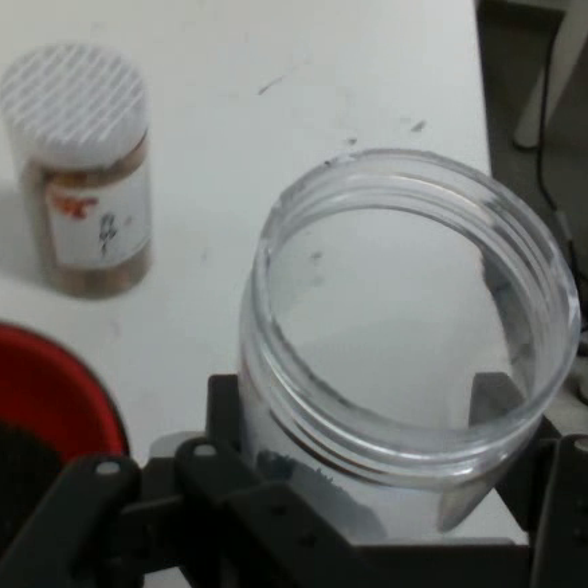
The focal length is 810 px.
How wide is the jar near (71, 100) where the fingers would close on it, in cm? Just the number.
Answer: 6.0
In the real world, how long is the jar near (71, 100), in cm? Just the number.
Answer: 12.9
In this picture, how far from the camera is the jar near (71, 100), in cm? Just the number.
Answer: 35.5
